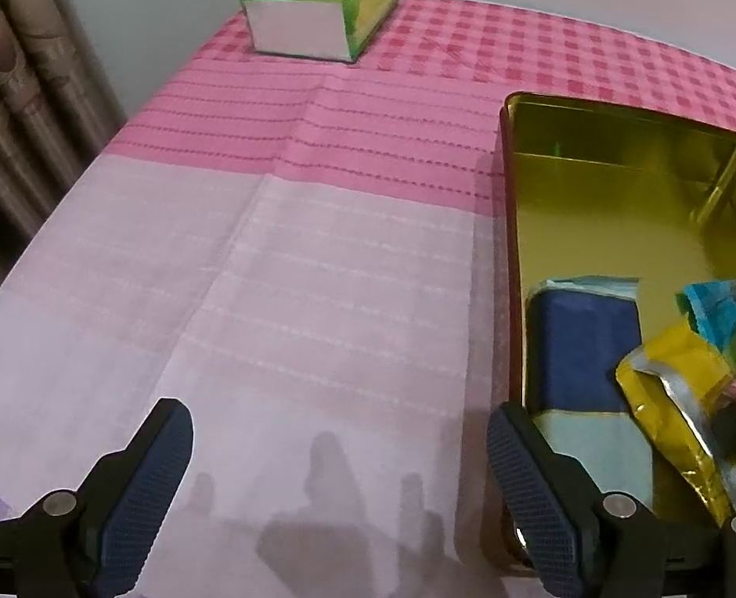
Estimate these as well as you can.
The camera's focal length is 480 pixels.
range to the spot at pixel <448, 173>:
11 inches
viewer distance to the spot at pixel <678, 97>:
12 inches
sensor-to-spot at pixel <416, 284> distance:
9 inches
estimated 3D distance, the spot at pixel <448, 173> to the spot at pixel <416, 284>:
3 inches
